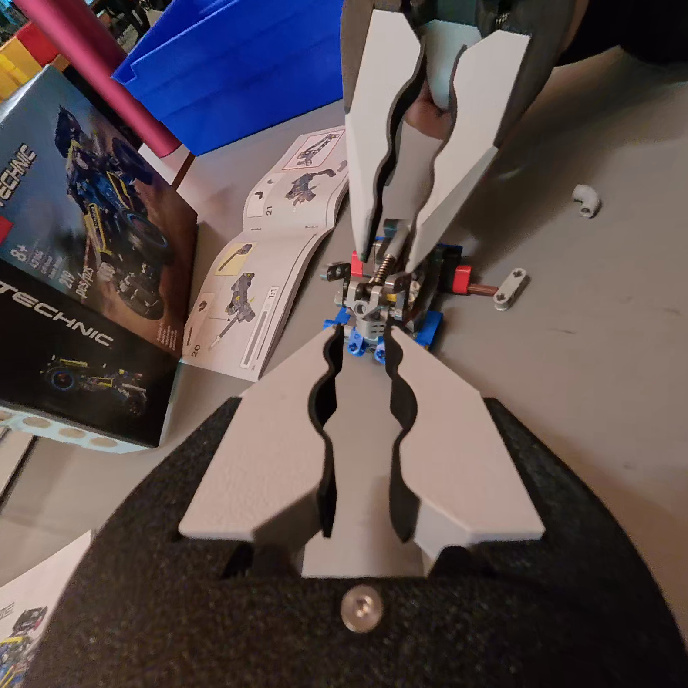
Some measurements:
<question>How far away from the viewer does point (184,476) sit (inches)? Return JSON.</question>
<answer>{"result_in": 2.9}</answer>
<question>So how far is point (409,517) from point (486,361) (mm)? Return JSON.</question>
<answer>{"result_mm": 120}</answer>
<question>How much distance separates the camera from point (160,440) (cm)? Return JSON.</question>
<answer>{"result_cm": 24.3}</answer>
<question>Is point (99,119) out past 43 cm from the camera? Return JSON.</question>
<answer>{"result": false}</answer>
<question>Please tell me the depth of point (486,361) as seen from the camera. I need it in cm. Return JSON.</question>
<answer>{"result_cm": 17.1}</answer>
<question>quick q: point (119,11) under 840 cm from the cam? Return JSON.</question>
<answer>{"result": true}</answer>
